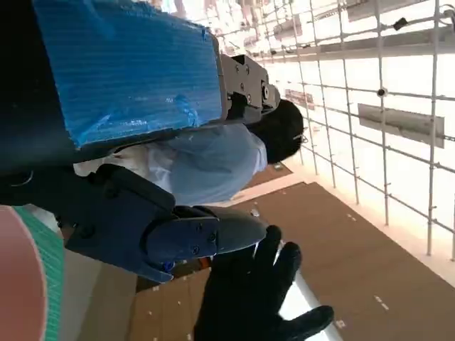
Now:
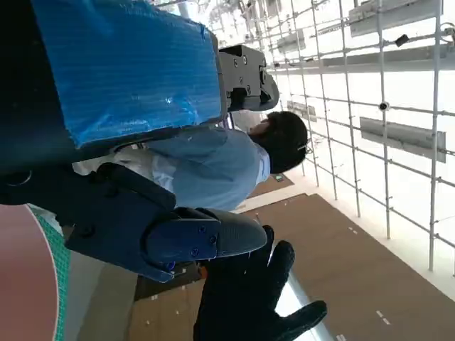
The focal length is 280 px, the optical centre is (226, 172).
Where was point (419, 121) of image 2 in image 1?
[417, 106]
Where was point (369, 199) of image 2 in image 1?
[367, 186]
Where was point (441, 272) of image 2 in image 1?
[440, 256]
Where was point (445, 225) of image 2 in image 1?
[443, 211]
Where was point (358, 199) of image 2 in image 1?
[357, 187]
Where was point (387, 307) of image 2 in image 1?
[386, 293]
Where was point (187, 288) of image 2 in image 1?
[188, 279]
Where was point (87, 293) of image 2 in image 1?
[88, 285]
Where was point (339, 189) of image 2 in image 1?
[338, 177]
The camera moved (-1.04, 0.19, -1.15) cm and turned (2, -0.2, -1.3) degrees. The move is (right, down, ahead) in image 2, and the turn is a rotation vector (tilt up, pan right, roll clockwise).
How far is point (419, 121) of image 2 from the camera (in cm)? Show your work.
Match in image 1: (417, 106)
Lens distortion: small
Corrected for the turn = (417, 106) rotated by (-2, 0.2, 1.3) degrees = (418, 120)
Parallax in x = 418 - 419 = -1 px, too small to triangulate
Depth ≈ 264.0 cm
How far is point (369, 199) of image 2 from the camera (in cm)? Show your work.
Match in image 1: (367, 186)
Lens distortion: small
Corrected for the turn = (367, 186) rotated by (-2, 0.2, 1.3) degrees = (368, 199)
Parallax in x = 368 - 369 = -1 px, too small to triangulate
Depth ≈ 364.1 cm
